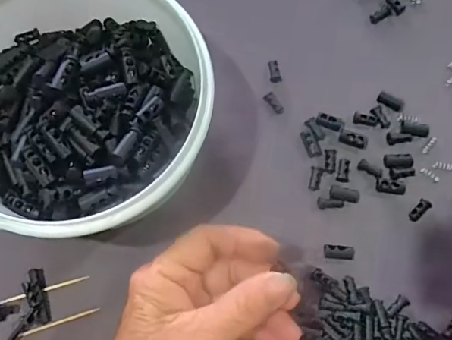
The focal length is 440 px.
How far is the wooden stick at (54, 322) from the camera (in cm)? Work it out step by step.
Edges: (18, 335), (99, 308)
Real size ≈ 5.6 cm
Size in the image = √((99 − 18)² + (335 − 308)²) = 85 px
Depth = focal length × real size / size in the image = 440 × 5.6 / 85 = 29.0 cm
